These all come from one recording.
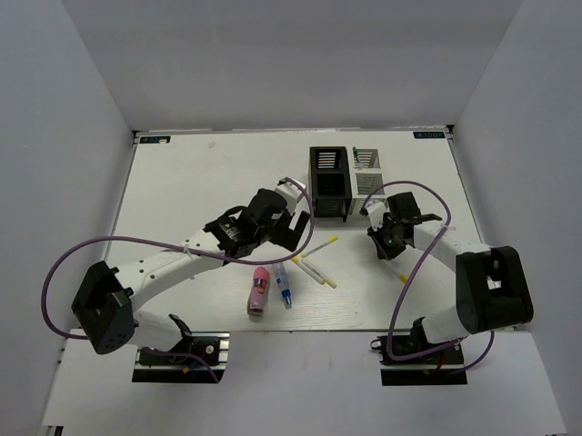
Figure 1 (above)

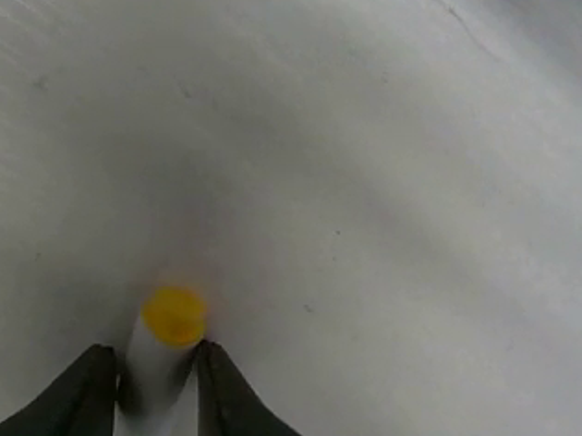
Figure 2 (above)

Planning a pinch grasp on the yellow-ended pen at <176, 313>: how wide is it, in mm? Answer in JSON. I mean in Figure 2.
{"value_mm": 12}
